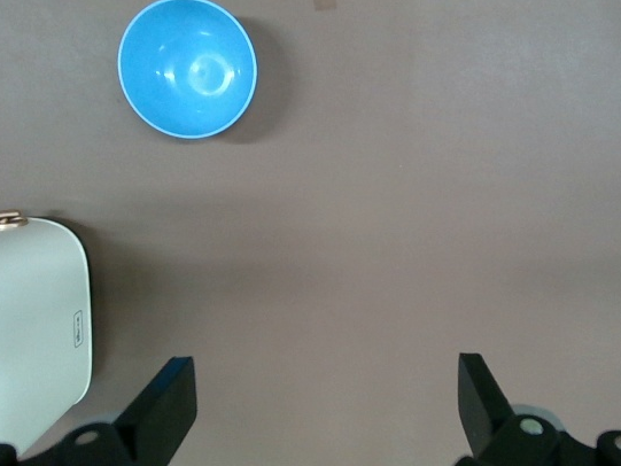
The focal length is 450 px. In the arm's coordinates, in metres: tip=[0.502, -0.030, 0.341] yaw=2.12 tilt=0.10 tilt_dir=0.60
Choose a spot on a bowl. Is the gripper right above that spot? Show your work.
Bowl: pixel (186, 63)
Where the gripper would land: (346, 193)
Offset right in the image: about -0.167 m
Offset up in the image: about 0.147 m
Image right, in the arm's axes = (cos(yaw), sin(yaw)) = (cos(2.12), sin(2.12)) = (-0.522, 0.853)
Image up, in the arm's axes = (-sin(yaw), cos(yaw)) = (-0.853, -0.522)
Move = offset right * image right + offset up * image up = -0.167 * (-0.522, 0.853) + 0.147 * (-0.853, -0.522) = (-0.038, -0.219) m
Target = tip + move = (0.502, -0.030) + (-0.038, -0.219) = (0.464, -0.249) m
Distance to move = sqrt((-0.038)^2 + (-0.219)^2) = 0.222 m
Lined up (within 0.02 m)? 0.222 >= 0.02, so no
